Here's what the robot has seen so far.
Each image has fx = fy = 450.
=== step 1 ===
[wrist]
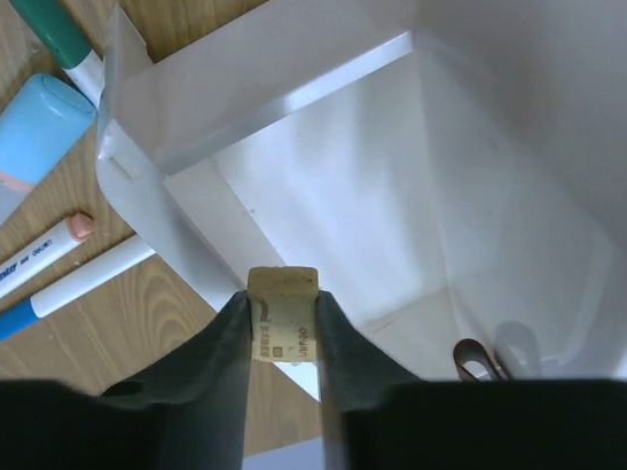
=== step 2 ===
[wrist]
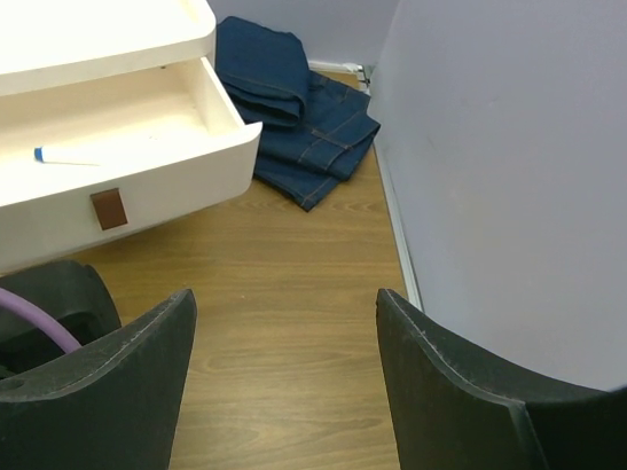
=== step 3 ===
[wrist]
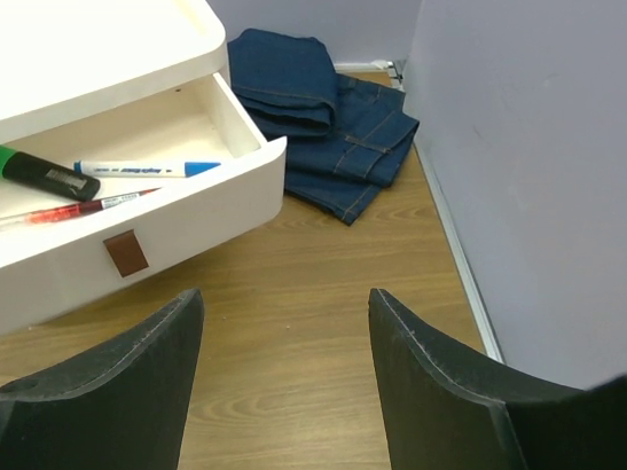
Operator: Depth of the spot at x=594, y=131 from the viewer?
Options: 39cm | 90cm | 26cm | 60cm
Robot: 39cm
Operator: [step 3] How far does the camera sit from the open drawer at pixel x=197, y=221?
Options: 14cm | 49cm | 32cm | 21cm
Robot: 32cm
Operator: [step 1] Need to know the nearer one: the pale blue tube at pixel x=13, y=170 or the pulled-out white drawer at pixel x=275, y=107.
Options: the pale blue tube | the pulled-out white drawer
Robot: the pulled-out white drawer
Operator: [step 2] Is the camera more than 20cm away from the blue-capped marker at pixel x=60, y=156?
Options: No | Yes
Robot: Yes
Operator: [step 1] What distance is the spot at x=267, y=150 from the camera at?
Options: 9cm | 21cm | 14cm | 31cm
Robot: 21cm
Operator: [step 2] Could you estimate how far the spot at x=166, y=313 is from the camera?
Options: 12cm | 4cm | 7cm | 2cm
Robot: 12cm
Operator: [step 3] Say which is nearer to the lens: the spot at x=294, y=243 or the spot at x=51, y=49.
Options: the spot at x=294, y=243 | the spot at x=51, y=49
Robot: the spot at x=51, y=49
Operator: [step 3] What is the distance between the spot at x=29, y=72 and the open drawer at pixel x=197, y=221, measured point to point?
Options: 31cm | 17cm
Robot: 17cm
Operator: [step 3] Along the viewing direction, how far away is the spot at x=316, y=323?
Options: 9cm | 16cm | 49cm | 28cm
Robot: 49cm
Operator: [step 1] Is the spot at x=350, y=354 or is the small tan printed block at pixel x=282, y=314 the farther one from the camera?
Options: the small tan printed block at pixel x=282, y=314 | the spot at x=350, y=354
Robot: the small tan printed block at pixel x=282, y=314
